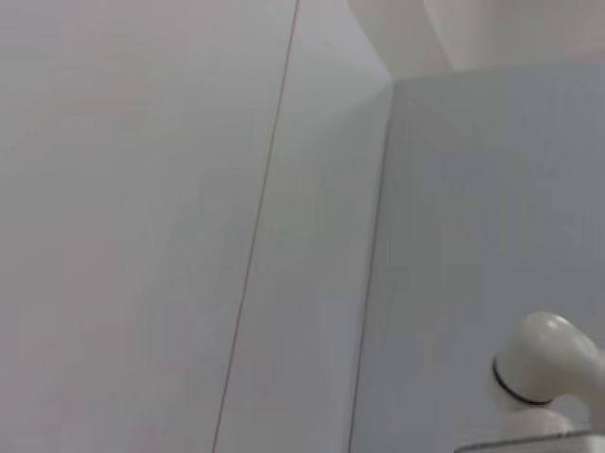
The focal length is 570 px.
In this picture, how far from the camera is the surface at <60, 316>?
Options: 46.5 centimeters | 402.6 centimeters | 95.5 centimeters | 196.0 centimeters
46.5 centimeters
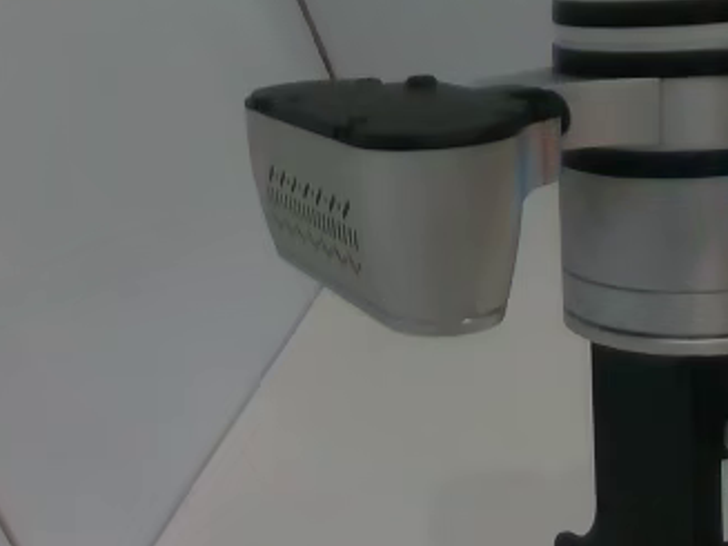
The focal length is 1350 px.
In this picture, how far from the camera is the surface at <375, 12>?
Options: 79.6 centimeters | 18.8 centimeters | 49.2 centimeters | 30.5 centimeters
79.6 centimeters
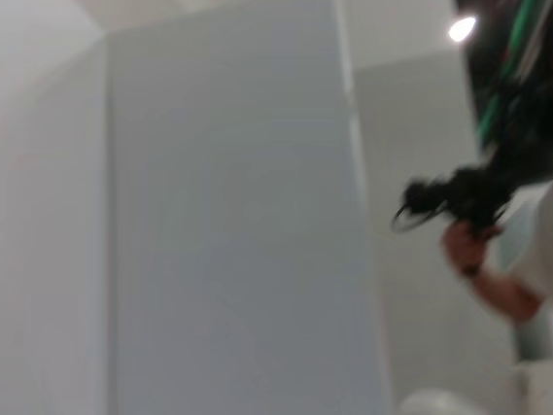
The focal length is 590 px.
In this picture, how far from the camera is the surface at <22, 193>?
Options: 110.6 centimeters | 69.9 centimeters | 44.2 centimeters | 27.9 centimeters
69.9 centimeters
